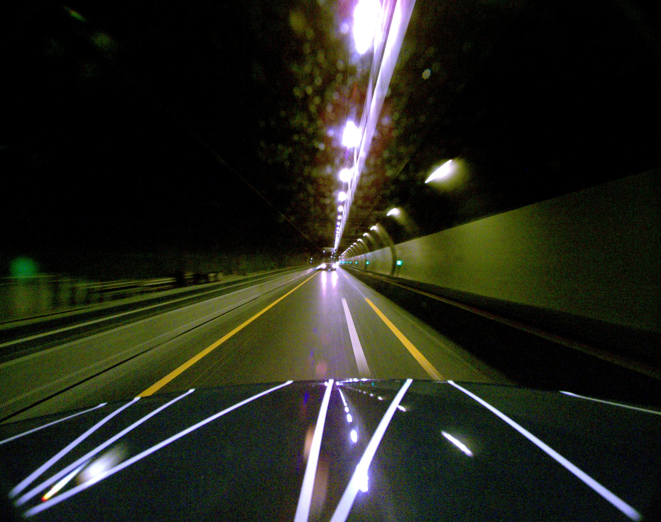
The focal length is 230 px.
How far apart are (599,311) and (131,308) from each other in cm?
1450

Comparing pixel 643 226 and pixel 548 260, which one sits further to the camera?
pixel 548 260

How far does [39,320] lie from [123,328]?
11.8 ft

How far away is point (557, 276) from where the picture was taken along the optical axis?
622cm

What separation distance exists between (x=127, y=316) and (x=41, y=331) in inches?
70.7

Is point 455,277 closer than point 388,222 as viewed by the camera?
Yes

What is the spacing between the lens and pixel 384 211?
59.7 ft

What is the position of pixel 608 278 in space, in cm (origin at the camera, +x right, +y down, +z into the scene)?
(605, 33, 507)

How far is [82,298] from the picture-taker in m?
8.54

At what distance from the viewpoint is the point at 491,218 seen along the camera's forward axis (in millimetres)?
8402

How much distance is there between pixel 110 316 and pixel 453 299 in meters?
12.4

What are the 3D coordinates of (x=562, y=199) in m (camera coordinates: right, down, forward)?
(5.72, -1.59, 5.76)

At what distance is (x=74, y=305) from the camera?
28.4 ft

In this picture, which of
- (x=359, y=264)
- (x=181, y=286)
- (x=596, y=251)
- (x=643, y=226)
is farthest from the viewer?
(x=359, y=264)

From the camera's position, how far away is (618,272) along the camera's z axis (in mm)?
4884

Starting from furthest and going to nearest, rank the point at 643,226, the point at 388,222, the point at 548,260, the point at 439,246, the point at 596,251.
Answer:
the point at 388,222 > the point at 439,246 > the point at 548,260 > the point at 596,251 > the point at 643,226

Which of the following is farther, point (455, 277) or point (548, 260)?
point (455, 277)

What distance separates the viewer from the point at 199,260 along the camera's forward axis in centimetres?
1859

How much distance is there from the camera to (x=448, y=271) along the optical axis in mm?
12234

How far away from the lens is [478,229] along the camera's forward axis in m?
9.32

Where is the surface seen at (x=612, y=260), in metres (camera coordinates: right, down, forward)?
(6.04, -0.06, 4.99)

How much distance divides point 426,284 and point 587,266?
364 inches

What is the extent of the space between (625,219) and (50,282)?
50.5 ft
